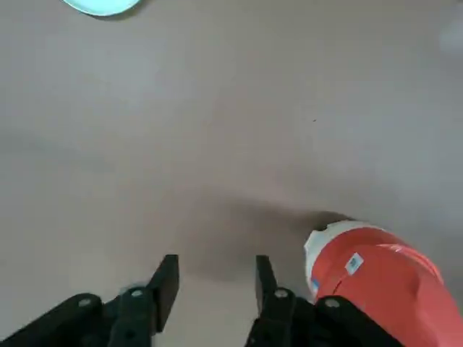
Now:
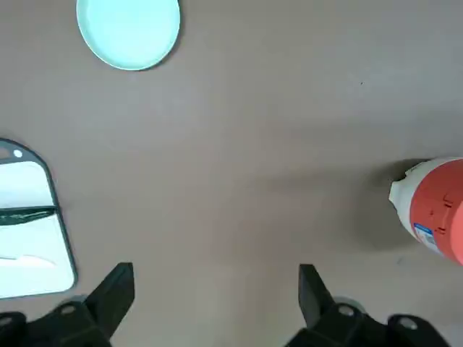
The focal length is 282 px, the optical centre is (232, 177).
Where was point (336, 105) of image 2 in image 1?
[283, 132]
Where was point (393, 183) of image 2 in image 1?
[313, 231]
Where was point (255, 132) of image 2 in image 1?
[194, 127]
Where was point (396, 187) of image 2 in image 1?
[313, 236]
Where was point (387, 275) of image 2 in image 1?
hidden
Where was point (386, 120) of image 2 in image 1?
[327, 166]
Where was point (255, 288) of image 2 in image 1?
hidden
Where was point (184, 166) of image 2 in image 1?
[108, 133]
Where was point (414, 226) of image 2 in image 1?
[310, 280]
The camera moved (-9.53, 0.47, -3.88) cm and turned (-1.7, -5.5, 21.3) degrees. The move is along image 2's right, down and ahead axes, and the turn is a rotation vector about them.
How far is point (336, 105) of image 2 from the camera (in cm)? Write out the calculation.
Match in image 1: (283, 132)
Lens distortion: small
With the camera's turn undone = (283, 132) rotated by (1.7, 5.5, -21.3) degrees = (289, 102)
Parallax in x = 289 − 336 = -47 px
Pixels from centre = 289 − 232 = 57 px
Depth = (focal length × move right − pixels from centre × move ahead) / parallax = (282 × (-9.53) − 57 × (-3.88)) / (-47) = (-2687.46 − (-221.16)) / (-47) = -2466.3 / (-47) = 52.5 cm
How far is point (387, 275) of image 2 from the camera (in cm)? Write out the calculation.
Match in image 1: hidden, so can't triangulate
Estimated depth ≈ 59.9 cm
